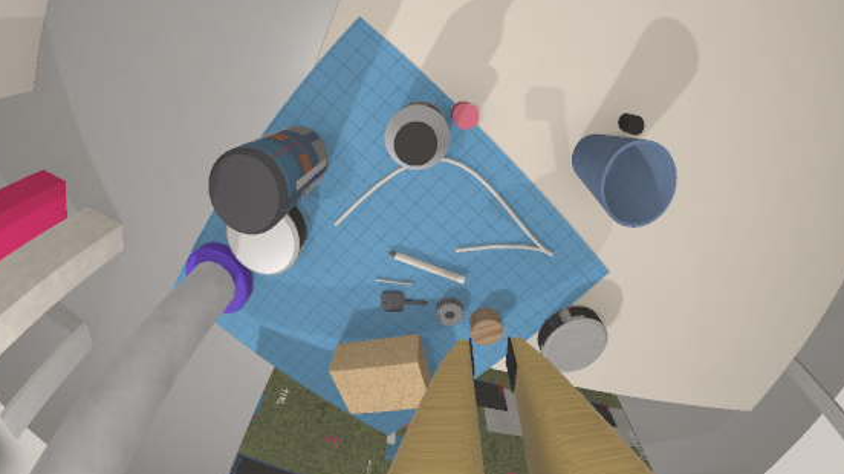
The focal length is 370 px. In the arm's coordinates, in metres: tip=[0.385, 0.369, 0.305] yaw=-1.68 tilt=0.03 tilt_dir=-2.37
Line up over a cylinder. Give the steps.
Cylinder: pixel (465, 115)
Where the gripper would land: (451, 171)
Gap right in the picture ~ 0.011 m
Gap up in the picture ~ 0.058 m
Picture right, in the arm's axes = (cos(yaw), sin(yaw)) = (cos(-1.68), sin(-1.68)) = (-0.109, -0.994)
Picture up, in the arm's axes = (-sin(yaw), cos(yaw)) = (0.994, -0.109)
Move = gap right * picture right + gap up * picture up = 0.011 * (-0.109, -0.994) + 0.058 * (0.994, -0.109) = (0.056, -0.017) m
Target = tip + move = (0.385, 0.369) + (0.056, -0.017) = (0.441, 0.352) m
Length of the move = sqrt(0.056**2 + (-0.017)**2) = 0.059 m
Lined up before the move (within 0.02 m)? 0.059 >= 0.02, so no
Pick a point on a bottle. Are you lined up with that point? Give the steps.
Bottle: pixel (418, 136)
Where the gripper would land: (451, 171)
Gap right in the picture ~ -0.028 m
Gap up in the picture ~ 0.050 m
Picture right, in the arm's axes = (cos(yaw), sin(yaw)) = (cos(-1.68), sin(-1.68)) = (-0.109, -0.994)
Picture up, in the arm's axes = (-sin(yaw), cos(yaw)) = (0.994, -0.109)
Move = gap right * picture right + gap up * picture up = -0.028 * (-0.109, -0.994) + 0.050 * (0.994, -0.109) = (0.053, 0.022) m
Target = tip + move = (0.385, 0.369) + (0.053, 0.022) = (0.438, 0.391) m
Length of the move = sqrt(0.053**2 + 0.022**2) = 0.057 m
Lined up (within 0.02 m)? 0.057 >= 0.02, so no
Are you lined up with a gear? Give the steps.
Gear: pixel (445, 312)
Where the gripper would land: (451, 171)
Gap right in the picture ~ -0.010 m
Gap up in the picture ~ -0.156 m
Picture right, in the arm's axes = (cos(yaw), sin(yaw)) = (cos(-1.68), sin(-1.68)) = (-0.109, -0.994)
Picture up, in the arm's axes = (-sin(yaw), cos(yaw)) = (0.994, -0.109)
Move = gap right * picture right + gap up * picture up = -0.010 * (-0.109, -0.994) + (-0.156) * (0.994, -0.109) = (-0.154, 0.027) m
Target = tip + move = (0.385, 0.369) + (-0.154, 0.027) = (0.231, 0.396) m
Length of the move = sqrt((-0.154)**2 + 0.027**2) = 0.156 m
Lined up (within 0.02 m)? 0.156 >= 0.02, so no
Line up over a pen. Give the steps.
Pen: pixel (427, 266)
Where the gripper would land: (451, 171)
Gap right in the picture ~ -0.028 m
Gap up in the picture ~ -0.100 m
Picture right, in the arm's axes = (cos(yaw), sin(yaw)) = (cos(-1.68), sin(-1.68)) = (-0.109, -0.994)
Picture up, in the arm's axes = (-sin(yaw), cos(yaw)) = (0.994, -0.109)
Move = gap right * picture right + gap up * picture up = -0.028 * (-0.109, -0.994) + (-0.100) * (0.994, -0.109) = (-0.096, 0.039) m
Target = tip + move = (0.385, 0.369) + (-0.096, 0.039) = (0.289, 0.408) m
Length of the move = sqrt((-0.096)**2 + 0.039**2) = 0.104 m
Lined up before the move (within 0.02 m)? 0.104 >= 0.02, so no
